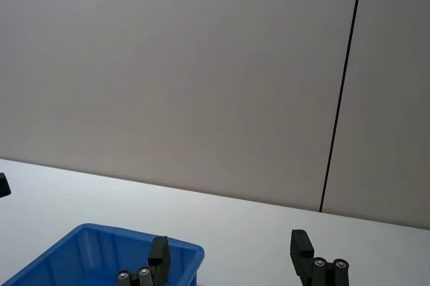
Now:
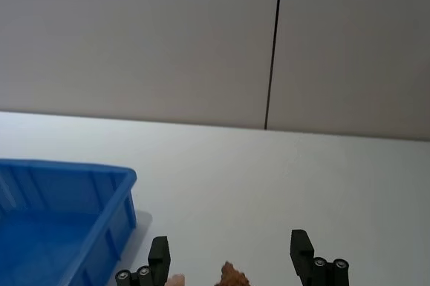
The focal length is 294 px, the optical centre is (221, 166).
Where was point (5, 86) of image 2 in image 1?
[93, 153]
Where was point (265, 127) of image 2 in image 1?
[320, 210]
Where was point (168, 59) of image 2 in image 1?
[234, 142]
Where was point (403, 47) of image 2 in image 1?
out of view
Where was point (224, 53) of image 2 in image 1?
[286, 140]
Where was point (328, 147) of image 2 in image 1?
[387, 236]
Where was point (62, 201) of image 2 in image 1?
[133, 267]
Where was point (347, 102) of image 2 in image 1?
[406, 193]
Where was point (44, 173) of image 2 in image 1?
[124, 241]
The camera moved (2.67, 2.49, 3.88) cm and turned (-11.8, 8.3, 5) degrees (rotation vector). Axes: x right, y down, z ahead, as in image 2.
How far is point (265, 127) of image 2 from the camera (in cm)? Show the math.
Match in image 1: (320, 210)
Lens distortion: small
With the camera's turn undone = (320, 210) rotated by (11.8, -8.3, -5) degrees = (275, 142)
Shift in y = 142 − 127 = 15 px
Pixels from centre = 142 − 166 = -24 px
Depth = (focal length × move down − pixels from centre × move ahead) / shift = (294 × 2.49 − (-24) × 3.88) / 15 = (732.06 − (-93.12)) / 15 = 825.18 / 15 = 55.0 cm
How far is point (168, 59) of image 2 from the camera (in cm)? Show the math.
Match in image 1: (234, 142)
Lens distortion: small
With the camera's turn undone = (234, 142) rotated by (11.8, -8.3, -5) degrees = (186, 80)
Shift in y = 80 − 59 = 21 px
Pixels from centre = 80 − 166 = -86 px
Depth = (focal length × move down − pixels from centre × move ahead) / shift = (294 × 2.49 − (-86) × 3.88) / 21 = (732.06 − (-333.68)) / 21 = 1065.74 / 21 = 50.7 cm
